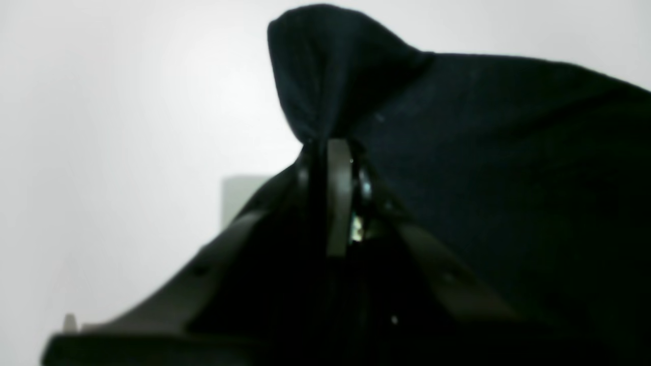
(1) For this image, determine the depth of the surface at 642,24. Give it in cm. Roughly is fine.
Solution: 15 centimetres.
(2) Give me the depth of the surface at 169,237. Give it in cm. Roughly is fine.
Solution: 12 centimetres.
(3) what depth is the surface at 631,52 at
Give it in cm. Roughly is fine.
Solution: 14 centimetres.
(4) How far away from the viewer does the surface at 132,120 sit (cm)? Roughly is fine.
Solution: 12 centimetres.
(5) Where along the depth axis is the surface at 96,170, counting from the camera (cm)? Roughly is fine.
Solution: 12 centimetres.
